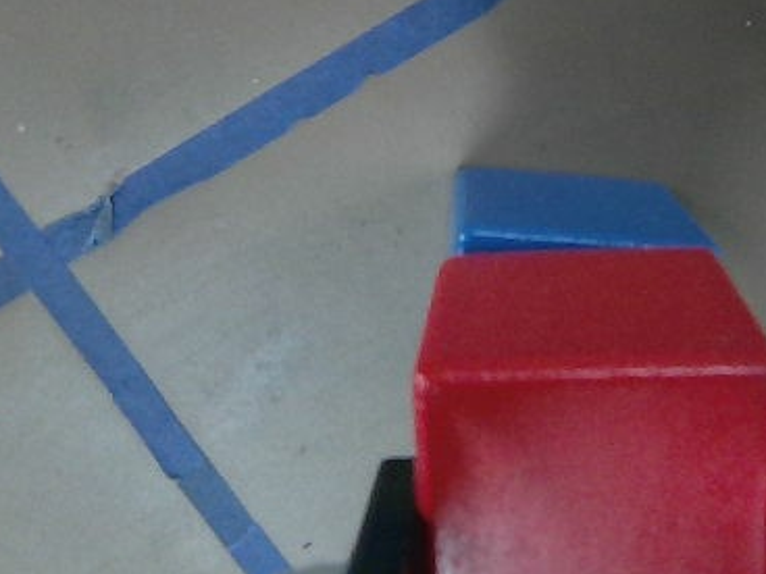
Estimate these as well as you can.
Quick one: in the hand's frame, is the red block up or down from the tool line, and how far? Write numbers in words.
up by three centimetres

Tell me the distance from the camera to the red block. Write numbers in words.
thirteen centimetres

